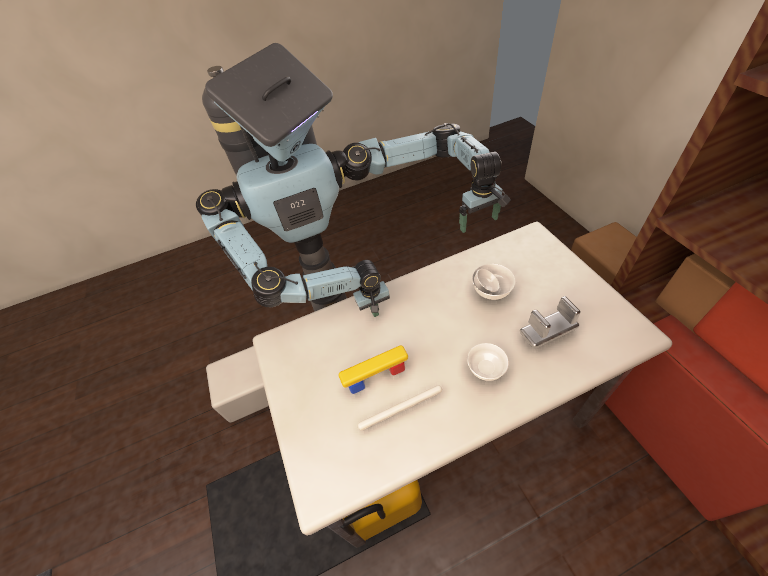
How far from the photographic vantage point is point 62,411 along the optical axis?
216.3 centimetres

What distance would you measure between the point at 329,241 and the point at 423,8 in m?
1.630

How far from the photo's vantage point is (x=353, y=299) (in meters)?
1.464

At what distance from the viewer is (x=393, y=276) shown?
2539 mm

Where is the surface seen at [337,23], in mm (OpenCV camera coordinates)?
(-282, -1607, 2356)

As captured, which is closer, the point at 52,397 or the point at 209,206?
the point at 209,206

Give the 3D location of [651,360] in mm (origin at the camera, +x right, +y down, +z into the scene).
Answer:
(1025, 278, 1486)

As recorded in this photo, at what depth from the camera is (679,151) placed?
1862 millimetres

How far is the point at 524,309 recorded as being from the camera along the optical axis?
53.36 inches

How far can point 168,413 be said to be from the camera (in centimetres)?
208.8

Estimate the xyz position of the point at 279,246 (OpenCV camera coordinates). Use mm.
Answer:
(-765, -304, 2838)

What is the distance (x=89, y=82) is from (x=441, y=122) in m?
2.316

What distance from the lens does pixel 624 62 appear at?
6.384 ft

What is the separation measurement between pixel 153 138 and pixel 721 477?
3.225 metres

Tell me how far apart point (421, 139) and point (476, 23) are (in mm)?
2020

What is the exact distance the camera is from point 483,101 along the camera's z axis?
3.168 metres

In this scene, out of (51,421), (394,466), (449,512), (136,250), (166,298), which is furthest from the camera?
(136,250)

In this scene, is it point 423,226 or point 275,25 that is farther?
point 423,226

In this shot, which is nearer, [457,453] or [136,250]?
[457,453]

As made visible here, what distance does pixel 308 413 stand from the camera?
1197 millimetres

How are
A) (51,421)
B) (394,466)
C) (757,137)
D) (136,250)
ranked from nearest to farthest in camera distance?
1. (394,466)
2. (757,137)
3. (51,421)
4. (136,250)

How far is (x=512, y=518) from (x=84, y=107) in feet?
9.781

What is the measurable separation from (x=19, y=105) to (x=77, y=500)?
6.630 ft
